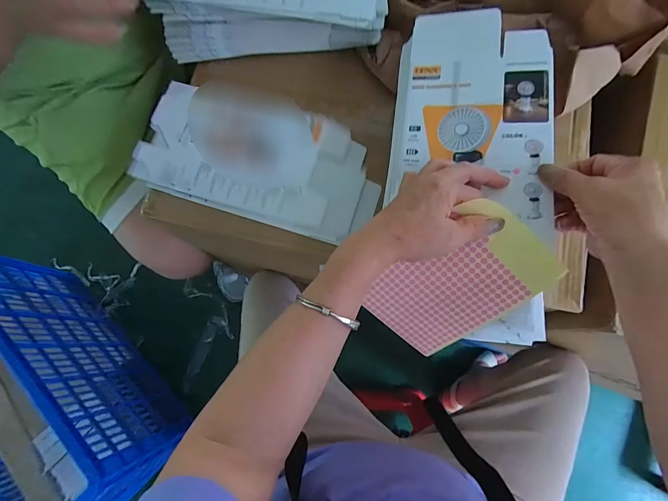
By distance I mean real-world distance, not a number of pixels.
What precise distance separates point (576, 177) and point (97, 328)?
119.8 cm

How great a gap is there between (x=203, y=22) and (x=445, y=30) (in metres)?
0.317

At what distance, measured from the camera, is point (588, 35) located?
41.5 centimetres

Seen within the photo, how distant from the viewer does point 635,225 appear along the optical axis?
0.243 meters

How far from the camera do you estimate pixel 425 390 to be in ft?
3.363

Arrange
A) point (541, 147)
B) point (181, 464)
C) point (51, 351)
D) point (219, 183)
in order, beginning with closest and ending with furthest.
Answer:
point (181, 464) < point (541, 147) < point (219, 183) < point (51, 351)

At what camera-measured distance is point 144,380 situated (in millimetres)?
998

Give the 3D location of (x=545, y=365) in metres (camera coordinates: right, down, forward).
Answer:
(0.347, 0.189, 0.555)

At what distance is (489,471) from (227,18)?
0.633 m

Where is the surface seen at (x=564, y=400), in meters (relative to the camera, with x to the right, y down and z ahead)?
(0.338, 0.221, 0.497)

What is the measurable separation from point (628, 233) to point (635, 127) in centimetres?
31.1

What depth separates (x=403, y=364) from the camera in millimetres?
1060

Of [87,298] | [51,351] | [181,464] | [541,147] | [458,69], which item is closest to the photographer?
[181,464]

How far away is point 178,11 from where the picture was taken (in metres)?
0.446

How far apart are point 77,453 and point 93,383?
0.205 m

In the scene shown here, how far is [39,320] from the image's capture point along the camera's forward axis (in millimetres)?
829

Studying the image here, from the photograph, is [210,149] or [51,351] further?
[51,351]

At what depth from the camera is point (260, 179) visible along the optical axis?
428mm

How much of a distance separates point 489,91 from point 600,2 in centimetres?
18.0

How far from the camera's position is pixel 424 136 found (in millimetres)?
367

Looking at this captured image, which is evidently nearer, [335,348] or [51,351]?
[335,348]

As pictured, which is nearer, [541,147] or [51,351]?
[541,147]

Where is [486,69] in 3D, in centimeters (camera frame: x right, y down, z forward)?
(16.6, -19.7, 36.9)
